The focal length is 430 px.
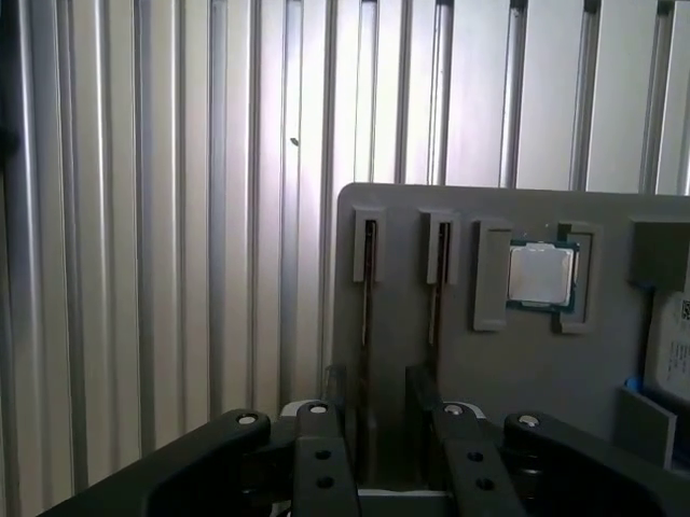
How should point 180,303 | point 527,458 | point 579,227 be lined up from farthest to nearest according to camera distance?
point 180,303, point 579,227, point 527,458

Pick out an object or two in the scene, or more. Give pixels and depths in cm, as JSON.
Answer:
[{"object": "small square silver chip", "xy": [539, 275], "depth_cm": 22.1}, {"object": "ribbed metal table", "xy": [163, 215], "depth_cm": 23.3}, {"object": "white-labelled drive", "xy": [674, 345], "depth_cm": 21.1}, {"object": "grey tray", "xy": [496, 367], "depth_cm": 23.3}]

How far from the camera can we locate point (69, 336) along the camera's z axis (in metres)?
0.240

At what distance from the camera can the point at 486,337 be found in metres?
0.231

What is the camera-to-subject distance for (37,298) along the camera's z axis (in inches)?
9.34

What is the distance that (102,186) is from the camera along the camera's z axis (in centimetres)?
23.1

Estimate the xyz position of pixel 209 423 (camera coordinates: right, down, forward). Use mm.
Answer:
(-33, 39, 104)

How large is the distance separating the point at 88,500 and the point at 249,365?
168 millimetres

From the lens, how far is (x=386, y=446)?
240mm

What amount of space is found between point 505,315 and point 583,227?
0.197 ft

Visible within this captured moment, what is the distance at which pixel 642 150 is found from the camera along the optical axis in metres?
0.231

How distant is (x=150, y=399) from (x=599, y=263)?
0.259 m

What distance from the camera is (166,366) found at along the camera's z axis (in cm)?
24.2

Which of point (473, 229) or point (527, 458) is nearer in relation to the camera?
point (527, 458)

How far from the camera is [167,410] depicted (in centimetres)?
24.5

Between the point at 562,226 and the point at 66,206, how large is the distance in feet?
0.879

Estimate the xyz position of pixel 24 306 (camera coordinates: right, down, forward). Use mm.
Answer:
(-181, 24, 238)
